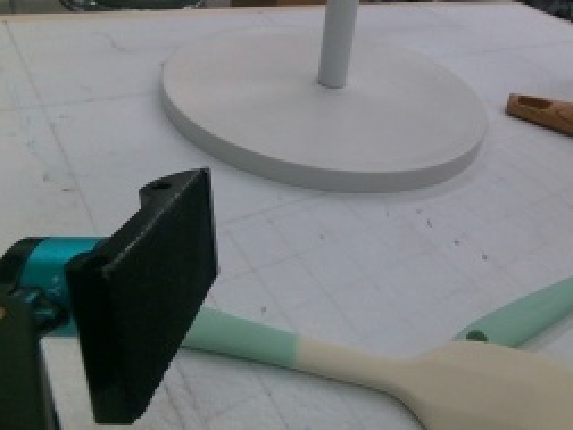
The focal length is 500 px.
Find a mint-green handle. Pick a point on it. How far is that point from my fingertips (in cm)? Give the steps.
Where the fingertips would meet: pixel (395, 207), depth ≈ 11.4 cm
Mint-green handle: pixel (530, 315), depth ≈ 19.3 cm
Forward = object depth - fingertip depth = 19.3 - 11.4 = 7.9 cm
Right of the fingertips ≈ 6.0 cm
Down from the fingertips ≈ 4.8 cm
Distance = √(forward² + right² + down²) = √(7.9² + 6.0² + 4.8²) = 11.0 cm
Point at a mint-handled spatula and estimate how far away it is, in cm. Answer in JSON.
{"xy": [492, 397], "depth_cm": 16.0}
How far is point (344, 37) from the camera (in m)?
0.30
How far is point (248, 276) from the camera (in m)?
0.19
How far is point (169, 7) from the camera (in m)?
1.08
